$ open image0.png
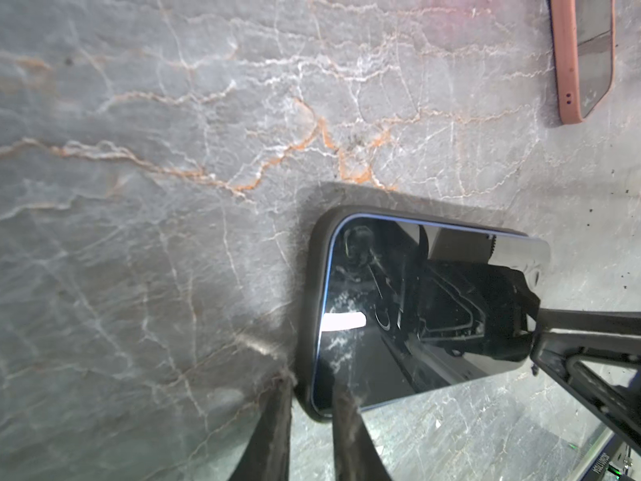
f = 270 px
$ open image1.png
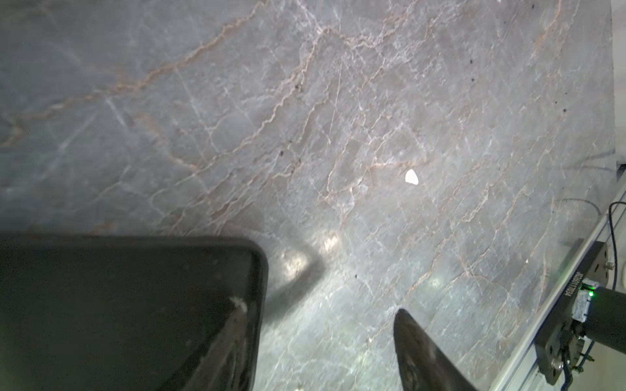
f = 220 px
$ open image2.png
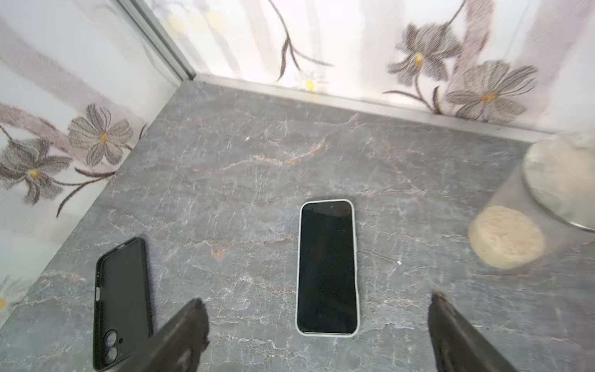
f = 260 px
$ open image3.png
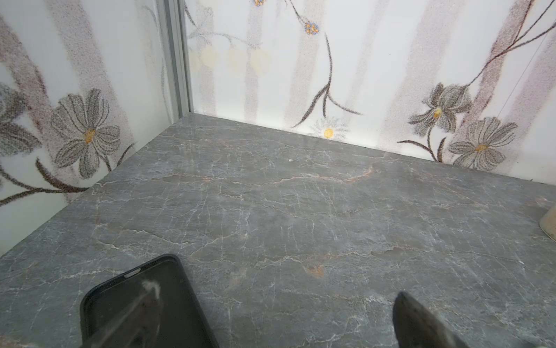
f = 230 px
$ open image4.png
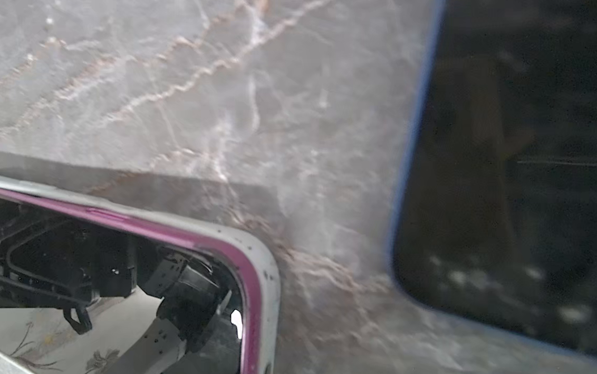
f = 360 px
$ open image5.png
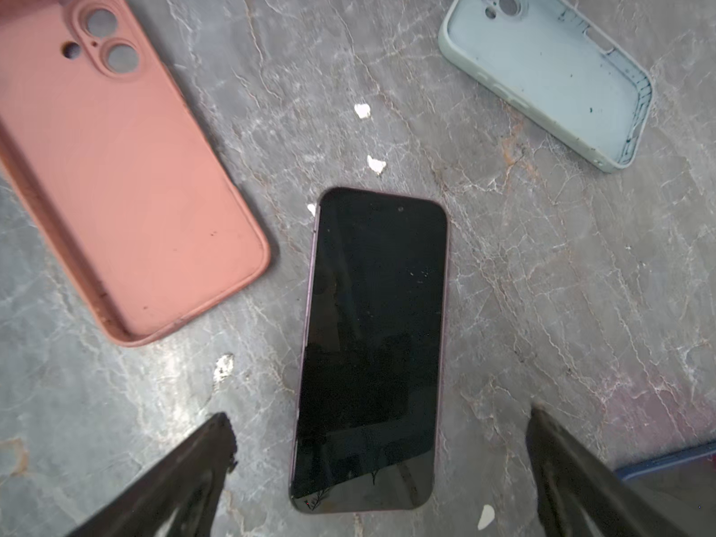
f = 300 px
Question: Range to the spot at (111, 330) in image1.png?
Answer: 3.2 inches

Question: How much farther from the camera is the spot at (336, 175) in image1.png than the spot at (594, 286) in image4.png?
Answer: 1.9 inches

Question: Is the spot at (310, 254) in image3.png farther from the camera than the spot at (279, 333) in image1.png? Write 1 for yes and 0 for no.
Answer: 1

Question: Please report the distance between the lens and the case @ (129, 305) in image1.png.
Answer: 3.2 inches

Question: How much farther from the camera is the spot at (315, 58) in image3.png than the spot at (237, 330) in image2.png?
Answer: 3.3 inches

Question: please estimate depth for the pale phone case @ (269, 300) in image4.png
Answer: 3.6 inches

